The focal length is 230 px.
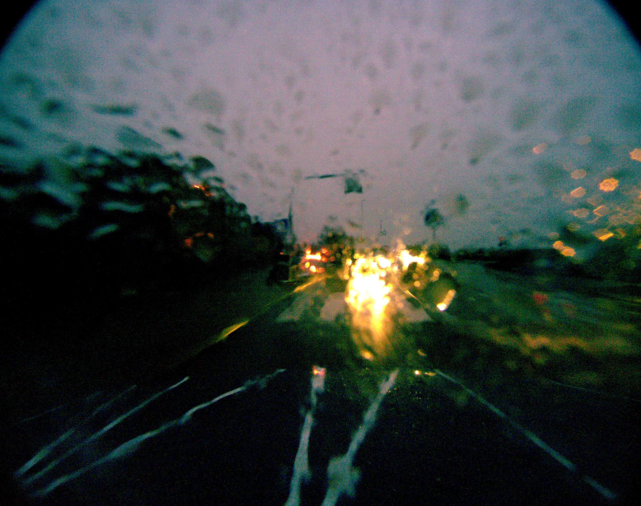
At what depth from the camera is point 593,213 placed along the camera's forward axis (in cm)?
341

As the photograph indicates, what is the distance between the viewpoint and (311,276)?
16.9 meters

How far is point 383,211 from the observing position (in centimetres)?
1028

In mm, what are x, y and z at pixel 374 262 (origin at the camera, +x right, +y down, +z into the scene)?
(4544, 580, 19487)

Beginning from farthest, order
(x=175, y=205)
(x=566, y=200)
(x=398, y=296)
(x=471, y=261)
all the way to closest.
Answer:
(x=471, y=261), (x=175, y=205), (x=398, y=296), (x=566, y=200)

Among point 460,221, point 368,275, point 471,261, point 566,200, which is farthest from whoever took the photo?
point 471,261

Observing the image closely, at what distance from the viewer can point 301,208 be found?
1202 cm

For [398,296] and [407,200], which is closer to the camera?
[398,296]

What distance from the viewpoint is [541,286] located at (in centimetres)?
386

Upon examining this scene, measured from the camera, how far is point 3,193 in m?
19.2

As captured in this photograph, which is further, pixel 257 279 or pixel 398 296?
pixel 257 279

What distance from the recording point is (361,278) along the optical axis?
19.5 metres

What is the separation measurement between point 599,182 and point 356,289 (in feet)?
26.6

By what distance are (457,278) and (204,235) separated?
22257 mm

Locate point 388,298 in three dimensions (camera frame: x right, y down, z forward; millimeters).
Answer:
(2410, 1566, 8172)

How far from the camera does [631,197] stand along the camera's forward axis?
3.23 meters

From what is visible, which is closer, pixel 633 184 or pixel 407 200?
pixel 633 184

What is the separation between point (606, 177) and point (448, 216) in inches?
241

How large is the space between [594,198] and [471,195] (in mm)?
5737

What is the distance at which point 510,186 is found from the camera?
4.00 metres

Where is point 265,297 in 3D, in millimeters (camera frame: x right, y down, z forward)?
(-2197, 1636, 8759)

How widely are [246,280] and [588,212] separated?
46.9ft

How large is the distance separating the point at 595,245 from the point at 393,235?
22.6ft
